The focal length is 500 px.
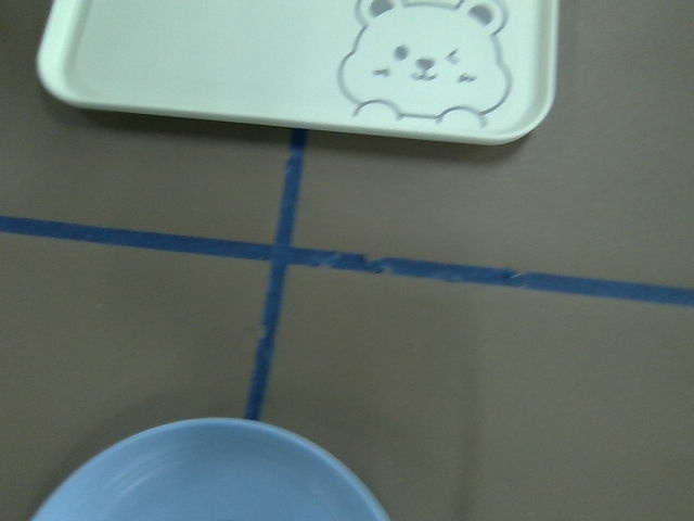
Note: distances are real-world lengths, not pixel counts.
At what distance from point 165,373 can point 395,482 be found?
137 mm

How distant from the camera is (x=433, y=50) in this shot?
306 mm

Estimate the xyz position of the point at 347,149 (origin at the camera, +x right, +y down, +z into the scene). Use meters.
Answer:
(0.000, -0.066, 0.300)

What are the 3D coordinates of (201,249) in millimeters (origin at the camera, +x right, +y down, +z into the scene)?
(-85, -6, 291)

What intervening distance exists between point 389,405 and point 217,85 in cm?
21.5

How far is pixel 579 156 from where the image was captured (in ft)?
0.963

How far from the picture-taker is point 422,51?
30.6cm

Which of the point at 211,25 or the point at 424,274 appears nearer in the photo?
the point at 424,274

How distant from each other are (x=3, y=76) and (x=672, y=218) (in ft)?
1.364

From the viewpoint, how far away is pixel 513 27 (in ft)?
1.010

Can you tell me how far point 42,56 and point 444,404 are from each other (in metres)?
0.319

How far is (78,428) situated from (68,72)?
214 mm

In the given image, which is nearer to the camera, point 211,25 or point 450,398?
point 450,398

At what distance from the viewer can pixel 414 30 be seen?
1.014 ft

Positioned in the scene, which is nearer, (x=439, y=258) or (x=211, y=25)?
(x=439, y=258)

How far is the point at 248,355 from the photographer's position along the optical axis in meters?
0.277

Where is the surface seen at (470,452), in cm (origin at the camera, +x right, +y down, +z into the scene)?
(6.4, 10.2, 26.4)

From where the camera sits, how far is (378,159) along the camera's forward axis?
0.298m

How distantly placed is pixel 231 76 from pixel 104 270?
139mm

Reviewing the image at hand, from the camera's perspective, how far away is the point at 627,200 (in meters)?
0.287

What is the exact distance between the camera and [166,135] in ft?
1.003
